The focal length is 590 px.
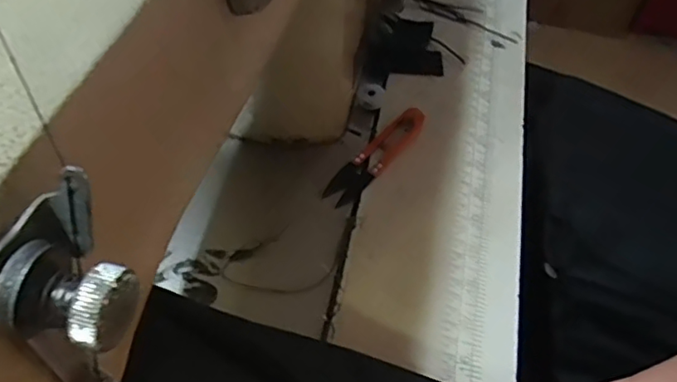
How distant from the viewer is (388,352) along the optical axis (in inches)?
13.17

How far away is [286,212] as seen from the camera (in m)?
0.392

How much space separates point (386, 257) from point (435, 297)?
1.57 inches

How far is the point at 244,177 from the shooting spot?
408 millimetres

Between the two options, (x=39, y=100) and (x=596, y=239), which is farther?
(x=596, y=239)

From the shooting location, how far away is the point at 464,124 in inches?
17.83

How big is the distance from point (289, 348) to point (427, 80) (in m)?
0.264

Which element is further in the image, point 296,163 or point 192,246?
point 296,163

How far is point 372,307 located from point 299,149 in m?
0.134

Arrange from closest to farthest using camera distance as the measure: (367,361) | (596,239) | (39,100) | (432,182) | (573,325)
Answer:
(39,100) → (367,361) → (432,182) → (573,325) → (596,239)

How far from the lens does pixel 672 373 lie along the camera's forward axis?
28.8 cm

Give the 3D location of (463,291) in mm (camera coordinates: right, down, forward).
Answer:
(77, 62, 365)

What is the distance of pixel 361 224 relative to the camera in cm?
39.1

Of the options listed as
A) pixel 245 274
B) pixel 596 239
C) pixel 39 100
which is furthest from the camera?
pixel 596 239

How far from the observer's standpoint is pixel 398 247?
0.377 meters

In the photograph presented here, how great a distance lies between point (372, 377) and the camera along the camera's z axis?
1.002 feet

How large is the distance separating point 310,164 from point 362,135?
48 millimetres

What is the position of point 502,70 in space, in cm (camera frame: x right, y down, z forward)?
(13.6, -10.0, 49.1)

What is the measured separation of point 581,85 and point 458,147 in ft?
1.240

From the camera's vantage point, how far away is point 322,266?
0.369m

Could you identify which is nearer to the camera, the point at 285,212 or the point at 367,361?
the point at 367,361

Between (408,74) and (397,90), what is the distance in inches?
1.06

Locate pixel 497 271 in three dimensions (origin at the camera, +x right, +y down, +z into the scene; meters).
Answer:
(0.120, 0.060, 0.446)
